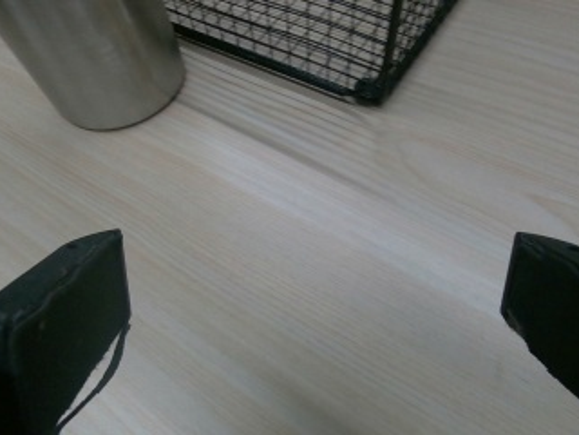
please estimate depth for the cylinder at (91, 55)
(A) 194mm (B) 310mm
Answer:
(A)
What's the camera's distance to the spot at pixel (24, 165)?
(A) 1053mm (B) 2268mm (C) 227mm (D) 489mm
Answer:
(C)
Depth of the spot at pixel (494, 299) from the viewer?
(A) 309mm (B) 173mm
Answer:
(B)
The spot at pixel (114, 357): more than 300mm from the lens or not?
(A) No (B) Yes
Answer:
(A)
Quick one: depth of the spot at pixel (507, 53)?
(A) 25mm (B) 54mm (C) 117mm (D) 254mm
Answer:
(D)
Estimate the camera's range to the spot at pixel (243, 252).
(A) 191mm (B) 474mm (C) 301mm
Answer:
(A)
